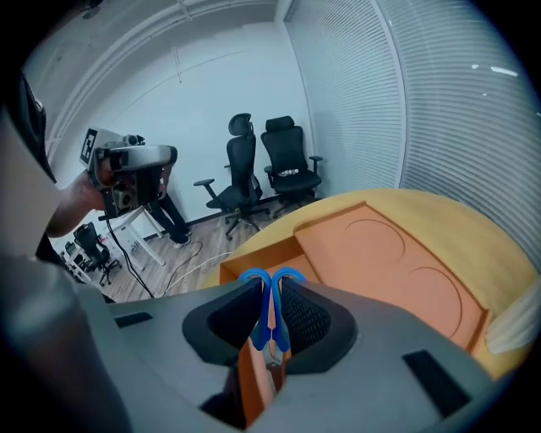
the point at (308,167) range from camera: 1.58 m
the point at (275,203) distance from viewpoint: 1.91 m
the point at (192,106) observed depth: 1.12 m
